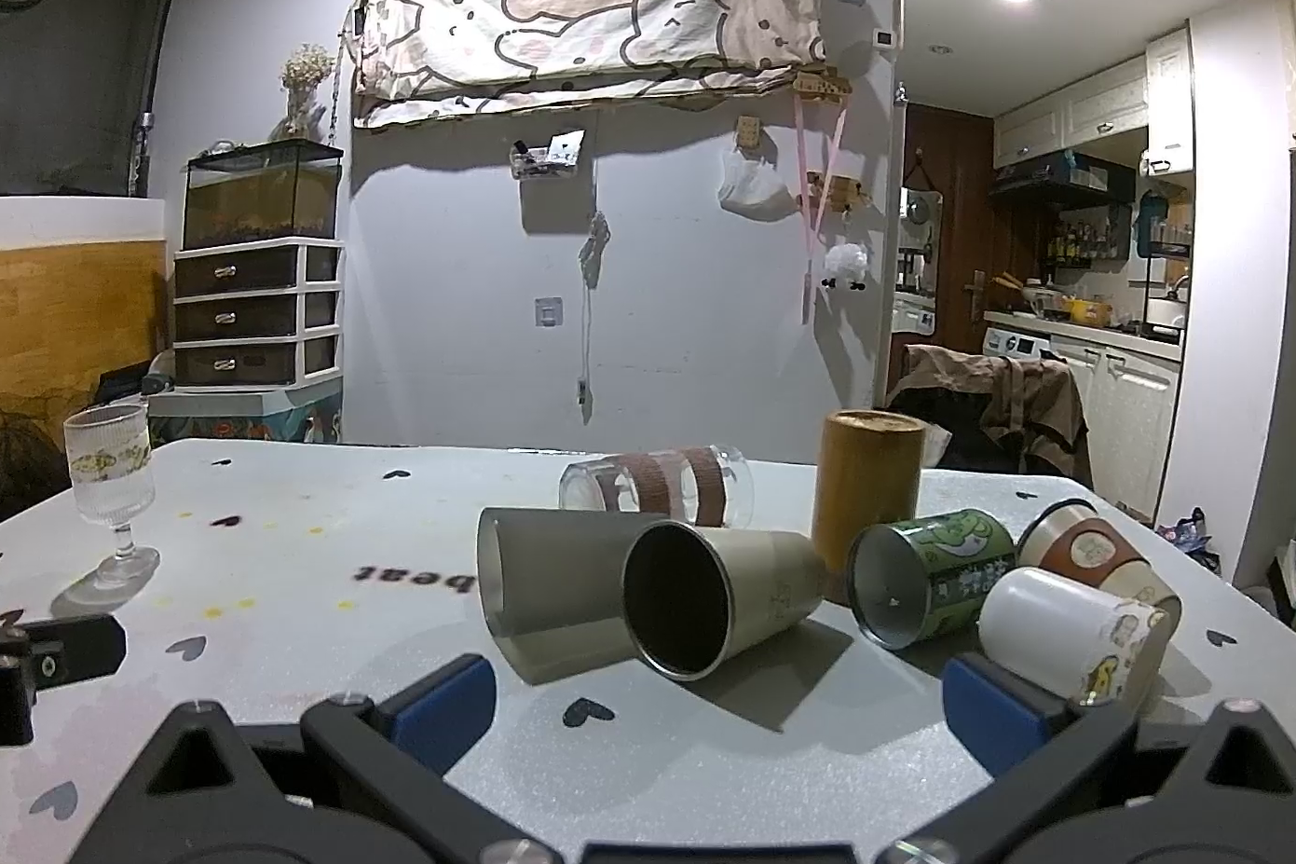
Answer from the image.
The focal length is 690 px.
A gripper closing on the green cup at (x=920, y=579) needs an opening of about 3 inches.
The camera depth at the green cup at (x=920, y=579) is 14 inches.
Looking through the camera, the white cup at (x=1090, y=646) is about 12 inches away.
